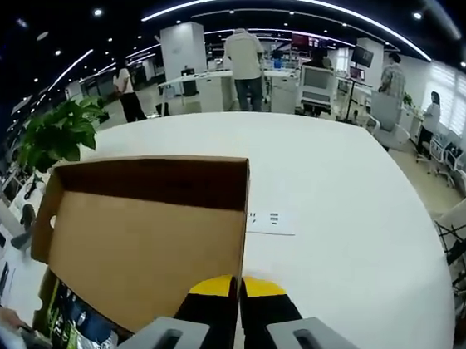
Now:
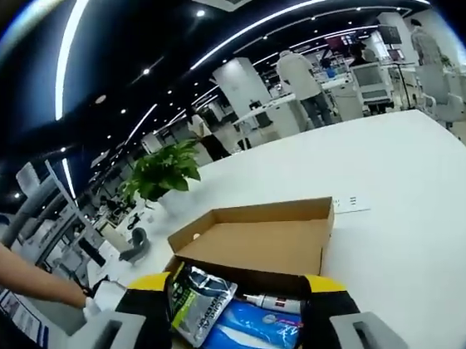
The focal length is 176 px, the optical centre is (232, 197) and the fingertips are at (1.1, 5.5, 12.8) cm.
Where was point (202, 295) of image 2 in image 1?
[83, 336]
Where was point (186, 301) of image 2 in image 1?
[70, 338]
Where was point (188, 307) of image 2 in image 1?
[74, 346]
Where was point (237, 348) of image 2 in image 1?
out of view
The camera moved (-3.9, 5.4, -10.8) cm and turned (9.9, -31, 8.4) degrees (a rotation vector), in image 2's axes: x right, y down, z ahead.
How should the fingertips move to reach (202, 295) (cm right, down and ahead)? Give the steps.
Same point in image 1: (83, 336)
Lens distortion: too large to triangulate
Depth by eye ≈ 24.9 cm
Right of the camera ≈ -4.8 cm
Down from the camera ≈ 15.7 cm
From the fingertips = (right, down, depth) - fingertips = (-4.8, 15.7, 24.9) - (1.1, 5.5, 12.8) = (-5.9, 10.2, 12.1) cm
Between the fingers? no
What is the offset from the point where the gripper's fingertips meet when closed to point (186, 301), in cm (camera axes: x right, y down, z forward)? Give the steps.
Same point in image 1: (70, 338)
Lens distortion: too large to triangulate
Depth by eye ≈ 25.4 cm
Right of the camera ≈ -7.8 cm
Down from the camera ≈ 17.7 cm
From the fingertips = (right, down, depth) - fingertips = (-7.8, 17.7, 25.4) - (1.1, 5.5, 12.8) = (-8.9, 12.2, 12.6) cm
Between the fingers? no
